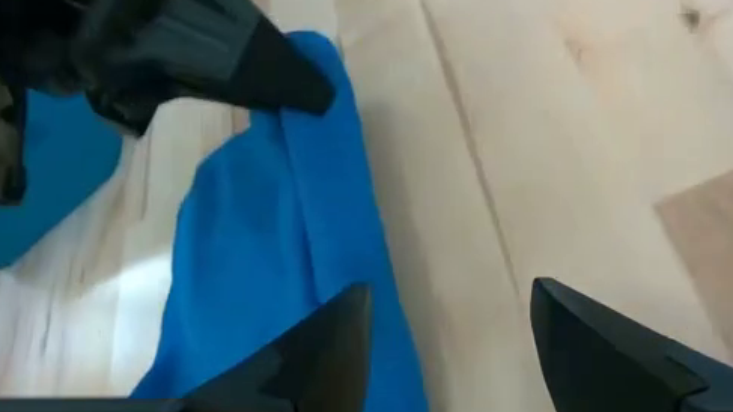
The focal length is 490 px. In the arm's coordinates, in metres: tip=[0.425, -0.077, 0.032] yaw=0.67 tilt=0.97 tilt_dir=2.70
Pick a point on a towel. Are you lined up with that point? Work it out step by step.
Towel: pixel (286, 257)
Going straight down, the gripper lands at: (516, 338)
Error right in the picture ≈ -0.084 m
Error up in the picture ≈ 0.040 m
Picture right, in the arm's axes = (cos(yaw), sin(yaw)) = (cos(0.67), sin(0.67)) = (0.784, 0.621)
Picture up, in the arm's axes = (-sin(yaw), cos(yaw)) = (-0.621, 0.784)
Move = error right × picture right + error up × picture up = -0.084 × (0.784, 0.621) + 0.040 × (-0.621, 0.784) = (-0.091, -0.021) m
Goal = tip + move = (0.425, -0.077) + (-0.091, -0.021) = (0.334, -0.098) m
Distance to move = √((-0.091)² + (-0.021)²) = 0.093 m
Lined up (within 0.02 m)? 0.093 ≥ 0.02, so no
